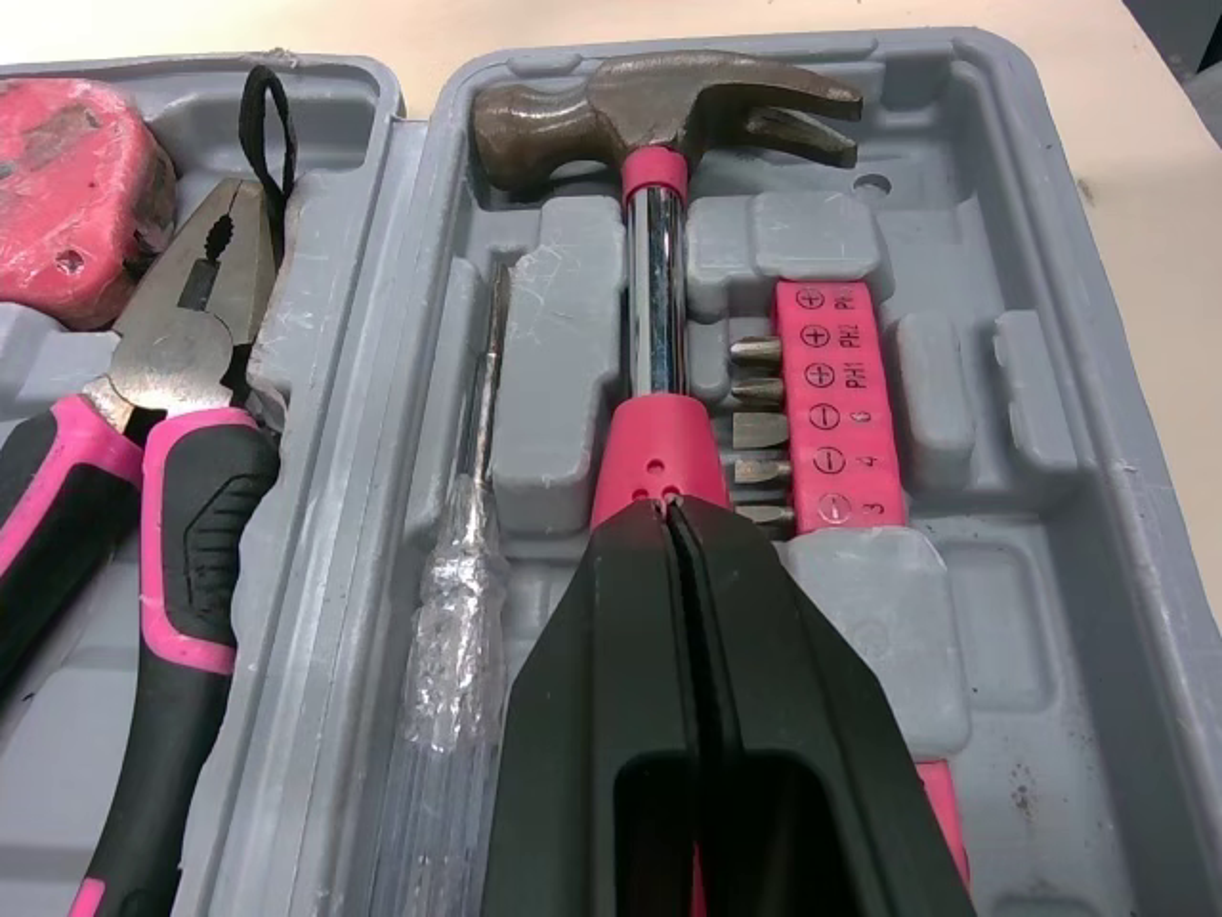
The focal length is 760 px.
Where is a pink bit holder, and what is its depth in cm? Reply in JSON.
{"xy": [841, 411], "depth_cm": 11.7}
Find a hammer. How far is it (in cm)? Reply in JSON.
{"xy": [650, 247], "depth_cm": 13.2}
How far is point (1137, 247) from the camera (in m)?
0.146
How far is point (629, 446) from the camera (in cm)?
10.9
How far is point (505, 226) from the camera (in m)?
0.151
